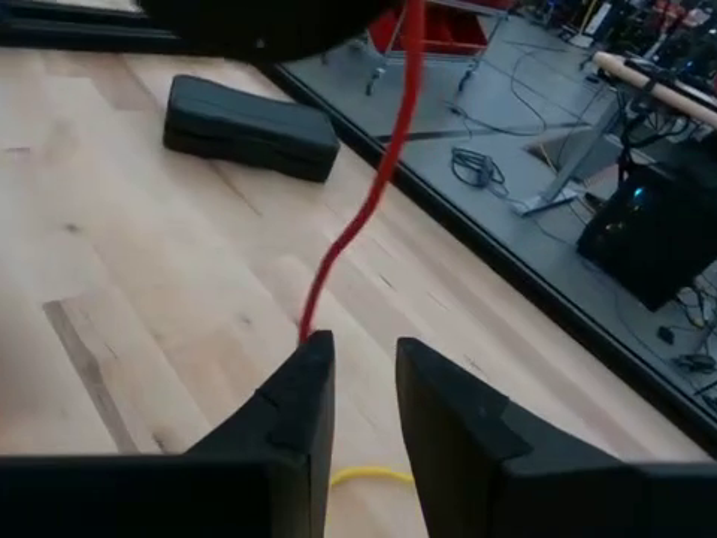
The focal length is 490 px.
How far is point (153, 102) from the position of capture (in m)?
0.46

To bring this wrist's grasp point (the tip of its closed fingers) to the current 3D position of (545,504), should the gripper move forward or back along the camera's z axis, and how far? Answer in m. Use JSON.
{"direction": "back", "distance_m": 0.058}

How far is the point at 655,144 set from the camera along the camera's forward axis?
90.32 inches

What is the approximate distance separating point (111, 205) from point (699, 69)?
9.459ft

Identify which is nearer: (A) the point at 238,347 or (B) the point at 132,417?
(B) the point at 132,417

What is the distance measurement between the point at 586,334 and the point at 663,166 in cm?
215.5

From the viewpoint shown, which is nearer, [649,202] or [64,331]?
[64,331]

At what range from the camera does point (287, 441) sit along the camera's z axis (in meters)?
0.06

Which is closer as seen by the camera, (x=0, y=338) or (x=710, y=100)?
(x=0, y=338)

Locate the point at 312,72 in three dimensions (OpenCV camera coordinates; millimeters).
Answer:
(-281, -1188, 2906)

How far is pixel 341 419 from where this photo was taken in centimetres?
27.9

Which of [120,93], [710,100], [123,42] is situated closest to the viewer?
[120,93]

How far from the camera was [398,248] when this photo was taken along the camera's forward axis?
17.11 inches

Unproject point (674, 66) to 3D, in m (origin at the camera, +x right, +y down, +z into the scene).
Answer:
(1.431, -0.921, 2.297)

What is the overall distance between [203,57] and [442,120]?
2.71 metres

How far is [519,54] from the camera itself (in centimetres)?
488.0

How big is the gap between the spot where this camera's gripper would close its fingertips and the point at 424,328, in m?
0.26

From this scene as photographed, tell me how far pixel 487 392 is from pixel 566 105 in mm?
4678

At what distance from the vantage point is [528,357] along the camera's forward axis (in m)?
0.39

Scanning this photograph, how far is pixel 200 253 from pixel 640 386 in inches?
14.34

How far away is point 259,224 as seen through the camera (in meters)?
0.38

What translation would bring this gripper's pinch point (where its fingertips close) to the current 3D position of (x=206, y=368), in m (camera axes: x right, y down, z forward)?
(-0.089, 0.037, 0.158)

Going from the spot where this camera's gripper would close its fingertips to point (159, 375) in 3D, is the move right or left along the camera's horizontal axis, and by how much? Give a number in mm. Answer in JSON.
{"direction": "left", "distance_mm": 110}

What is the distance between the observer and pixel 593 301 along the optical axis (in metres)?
2.09

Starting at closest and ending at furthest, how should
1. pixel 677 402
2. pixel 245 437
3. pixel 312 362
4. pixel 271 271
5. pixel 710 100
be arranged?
1. pixel 245 437
2. pixel 312 362
3. pixel 271 271
4. pixel 677 402
5. pixel 710 100

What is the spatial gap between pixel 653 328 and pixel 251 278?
2.21 meters

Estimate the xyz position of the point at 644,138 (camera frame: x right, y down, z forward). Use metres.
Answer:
(1.324, -0.608, 2.338)
